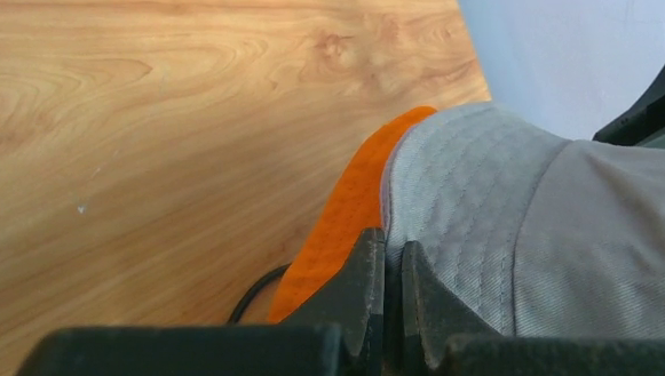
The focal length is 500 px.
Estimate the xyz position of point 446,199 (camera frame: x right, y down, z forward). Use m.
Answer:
(0.039, 0.004, 0.163)

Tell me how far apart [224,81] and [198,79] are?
0.73 inches

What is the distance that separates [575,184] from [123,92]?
203mm

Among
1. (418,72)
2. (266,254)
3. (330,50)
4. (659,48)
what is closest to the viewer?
(266,254)

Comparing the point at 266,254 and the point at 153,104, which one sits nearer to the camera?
the point at 153,104

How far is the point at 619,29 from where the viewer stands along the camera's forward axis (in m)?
0.646

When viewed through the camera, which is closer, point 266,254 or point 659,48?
point 266,254

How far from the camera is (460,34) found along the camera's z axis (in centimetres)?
64.7

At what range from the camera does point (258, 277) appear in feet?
0.906

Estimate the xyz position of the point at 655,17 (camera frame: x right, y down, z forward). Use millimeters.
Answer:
(440, -234, 619)

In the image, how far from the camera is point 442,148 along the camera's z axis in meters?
0.177

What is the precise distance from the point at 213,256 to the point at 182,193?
35 mm

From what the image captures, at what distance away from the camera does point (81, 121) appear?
223mm

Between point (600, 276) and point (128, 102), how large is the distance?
0.213 metres

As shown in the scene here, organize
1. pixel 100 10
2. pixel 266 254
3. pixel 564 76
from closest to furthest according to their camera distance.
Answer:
pixel 100 10 < pixel 266 254 < pixel 564 76

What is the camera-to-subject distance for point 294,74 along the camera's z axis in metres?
0.345

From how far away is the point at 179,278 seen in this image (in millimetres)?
240

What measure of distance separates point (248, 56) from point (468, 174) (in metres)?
0.188

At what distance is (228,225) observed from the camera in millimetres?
269

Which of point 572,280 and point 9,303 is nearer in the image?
point 572,280

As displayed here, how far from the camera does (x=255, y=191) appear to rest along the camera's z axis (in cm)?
29.0

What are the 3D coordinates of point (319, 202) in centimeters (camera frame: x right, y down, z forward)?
(-0.7, 1.0, 33.1)
